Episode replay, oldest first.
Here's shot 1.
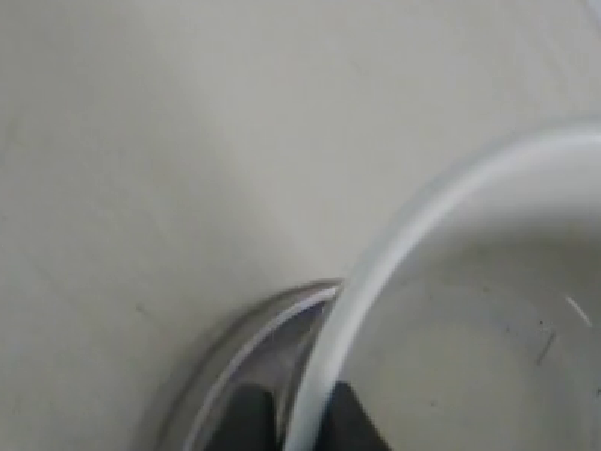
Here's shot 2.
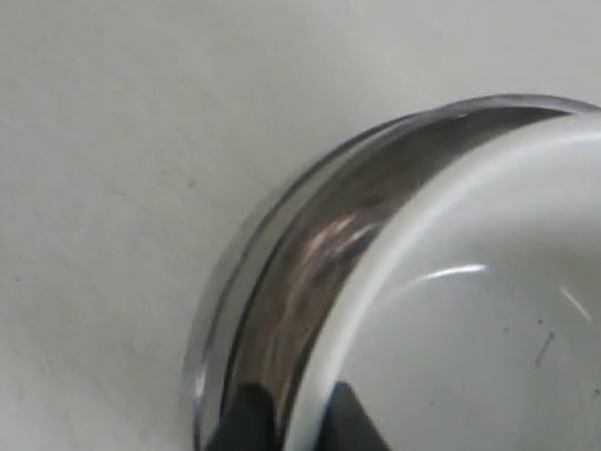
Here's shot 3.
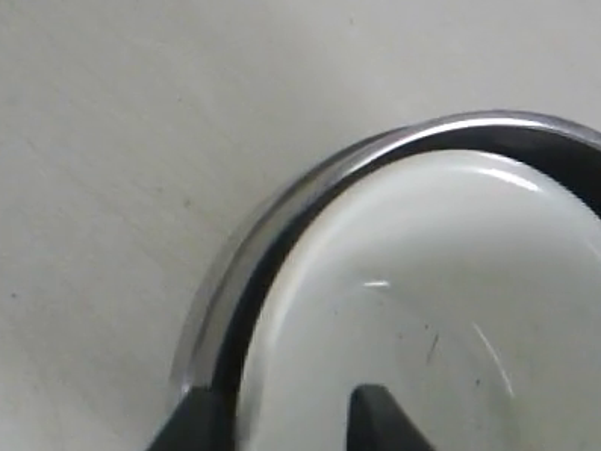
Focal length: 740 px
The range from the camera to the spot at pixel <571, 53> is 26.9cm.
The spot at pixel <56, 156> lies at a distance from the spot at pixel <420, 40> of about 12.2cm.
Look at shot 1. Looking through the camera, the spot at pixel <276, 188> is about 30.5cm away.
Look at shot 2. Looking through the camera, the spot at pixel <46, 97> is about 19.9cm away.
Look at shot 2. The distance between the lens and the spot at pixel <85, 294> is 19.8cm.
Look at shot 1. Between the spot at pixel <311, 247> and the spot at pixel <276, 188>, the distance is 2.9cm.
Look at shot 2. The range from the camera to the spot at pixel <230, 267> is 20.8cm.
